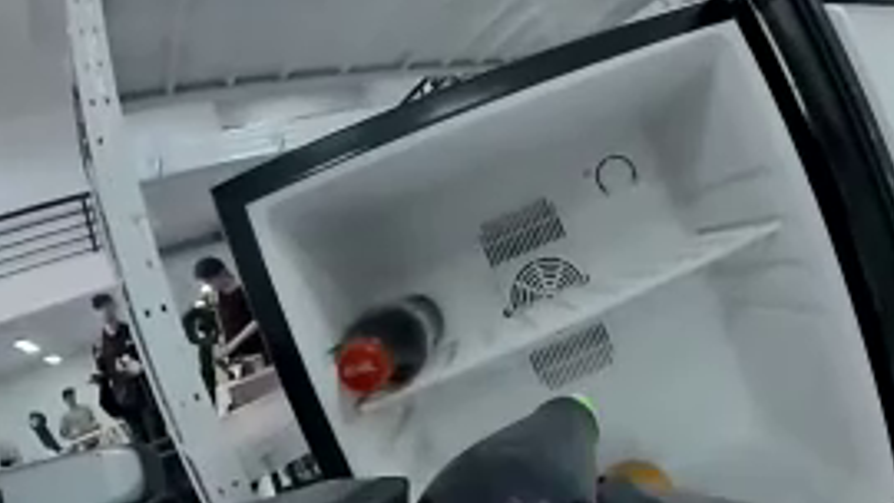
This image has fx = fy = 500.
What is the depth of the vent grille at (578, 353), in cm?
54.2
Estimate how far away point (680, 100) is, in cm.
44.4
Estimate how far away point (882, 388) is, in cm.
32.9
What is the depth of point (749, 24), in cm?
33.7
